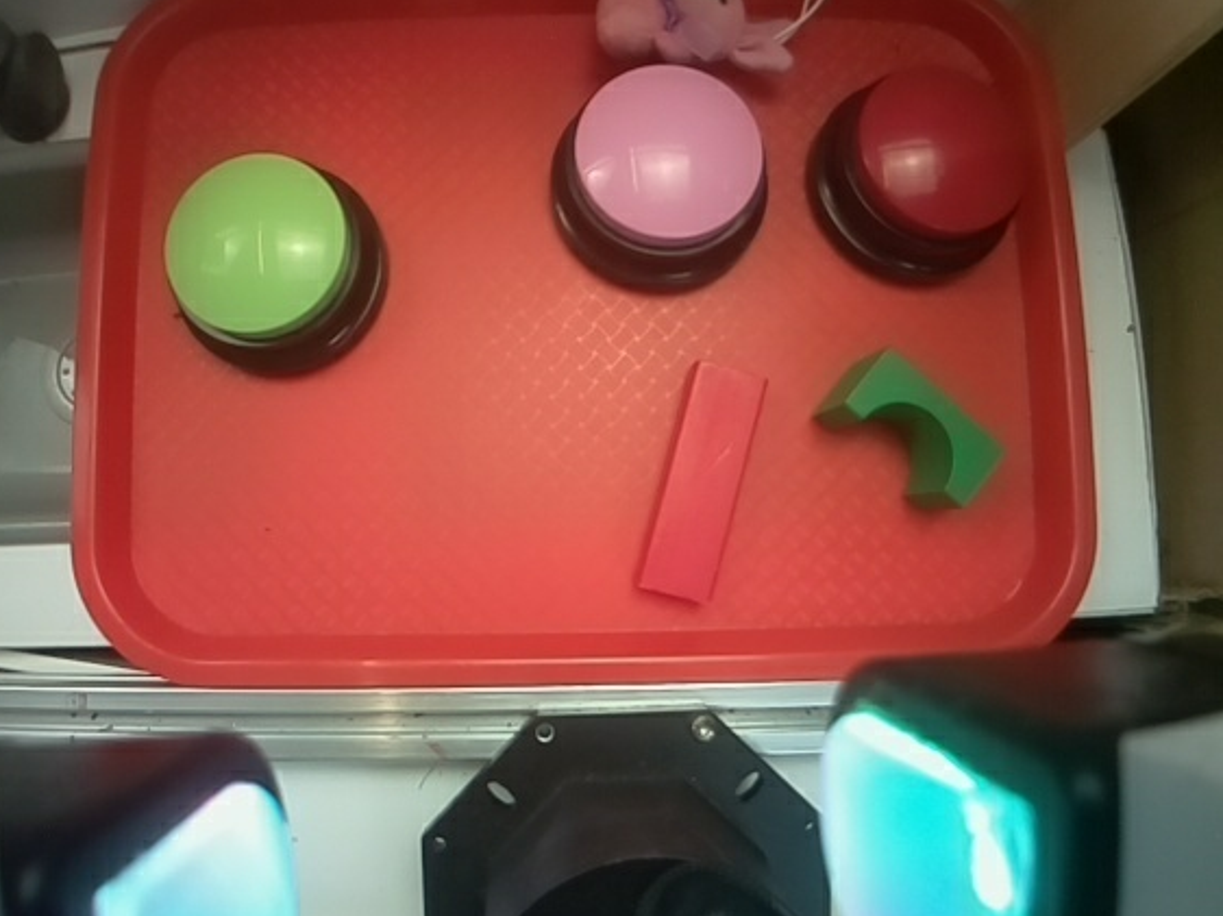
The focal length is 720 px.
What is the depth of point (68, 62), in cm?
29.1
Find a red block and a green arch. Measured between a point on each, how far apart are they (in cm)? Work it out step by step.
Red block: pixel (703, 481), depth ≈ 27.3 cm
Green arch: pixel (912, 425), depth ≈ 28.0 cm
Offset across the image ≈ 8.8 cm
Depth offset = 28.0 − 27.3 = 0.7 cm
Total distance = √(offset across the image² + depth offset²) = √(8.8² + 0.7²) = 8.8 cm
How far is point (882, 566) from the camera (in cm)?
28.9
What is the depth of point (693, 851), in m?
0.198
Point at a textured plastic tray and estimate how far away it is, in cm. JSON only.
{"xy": [442, 573], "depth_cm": 28.4}
